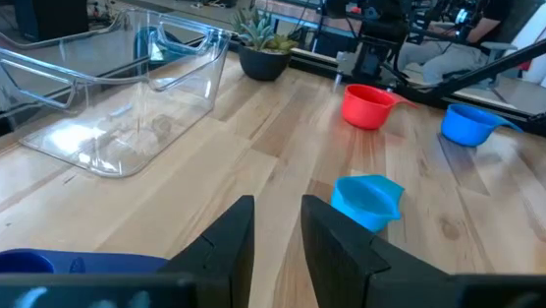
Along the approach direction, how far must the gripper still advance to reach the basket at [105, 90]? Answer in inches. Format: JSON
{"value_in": 6.3}
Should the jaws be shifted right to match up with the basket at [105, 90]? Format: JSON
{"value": false}
